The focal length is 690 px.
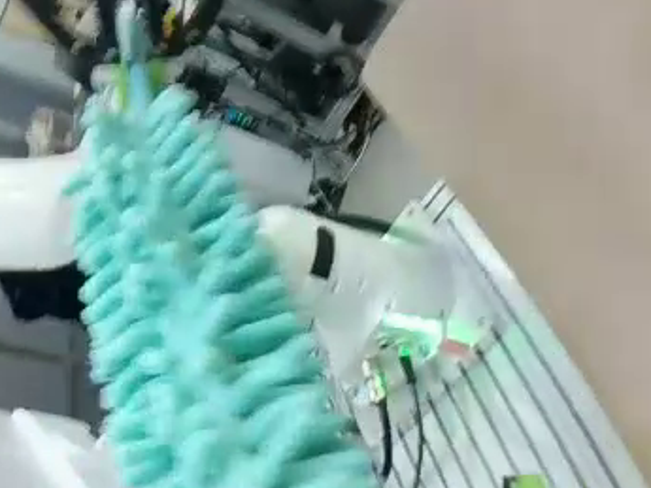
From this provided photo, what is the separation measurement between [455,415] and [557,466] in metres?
0.14

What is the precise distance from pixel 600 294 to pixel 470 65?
0.30 metres

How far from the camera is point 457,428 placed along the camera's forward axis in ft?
2.28

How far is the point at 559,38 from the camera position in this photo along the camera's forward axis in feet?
1.86

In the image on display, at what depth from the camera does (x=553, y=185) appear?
53.1cm

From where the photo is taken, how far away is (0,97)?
144.76 inches

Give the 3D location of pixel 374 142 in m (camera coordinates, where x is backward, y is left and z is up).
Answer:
(-2.277, -0.168, 0.340)

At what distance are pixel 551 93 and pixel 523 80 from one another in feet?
0.14

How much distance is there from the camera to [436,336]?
72.5cm

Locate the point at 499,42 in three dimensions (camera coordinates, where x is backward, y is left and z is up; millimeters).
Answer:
(-639, -171, 196)

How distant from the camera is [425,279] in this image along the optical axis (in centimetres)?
72.5

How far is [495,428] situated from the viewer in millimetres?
656

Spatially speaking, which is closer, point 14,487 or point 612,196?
point 612,196

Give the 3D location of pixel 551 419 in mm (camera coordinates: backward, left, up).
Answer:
(-608, -215, -158)

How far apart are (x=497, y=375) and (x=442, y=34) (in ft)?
1.19

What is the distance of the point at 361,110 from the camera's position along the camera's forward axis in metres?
2.37

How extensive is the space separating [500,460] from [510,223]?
0.24m

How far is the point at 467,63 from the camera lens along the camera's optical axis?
67.3 cm

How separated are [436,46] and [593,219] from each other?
31.2 cm
